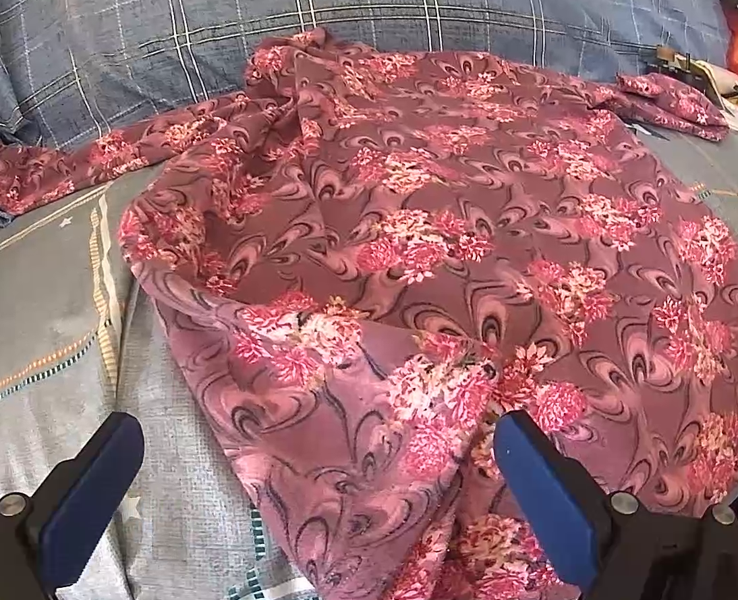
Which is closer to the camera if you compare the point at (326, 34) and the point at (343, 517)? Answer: The point at (343, 517)
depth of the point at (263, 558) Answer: 14.5 centimeters
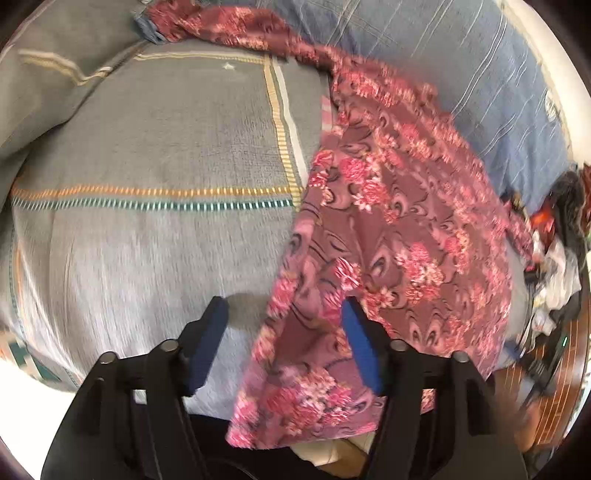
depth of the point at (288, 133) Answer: 17.4 centimeters
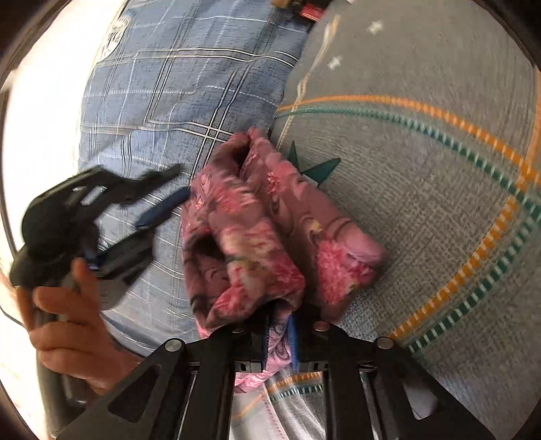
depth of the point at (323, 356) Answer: 6.5 centimeters
